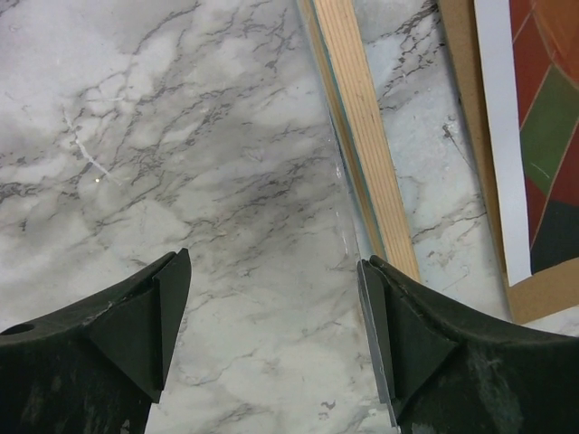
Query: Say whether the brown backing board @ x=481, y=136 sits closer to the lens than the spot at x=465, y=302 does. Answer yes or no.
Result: yes
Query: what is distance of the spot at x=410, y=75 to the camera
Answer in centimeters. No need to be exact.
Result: 17 centimeters
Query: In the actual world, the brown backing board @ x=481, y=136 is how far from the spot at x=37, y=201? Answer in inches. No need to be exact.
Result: 9 inches
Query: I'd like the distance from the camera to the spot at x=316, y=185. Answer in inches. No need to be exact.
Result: 7 inches
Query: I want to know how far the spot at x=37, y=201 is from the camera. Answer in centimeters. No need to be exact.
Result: 19 centimeters
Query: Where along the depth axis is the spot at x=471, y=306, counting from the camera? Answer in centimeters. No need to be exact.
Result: 22 centimeters
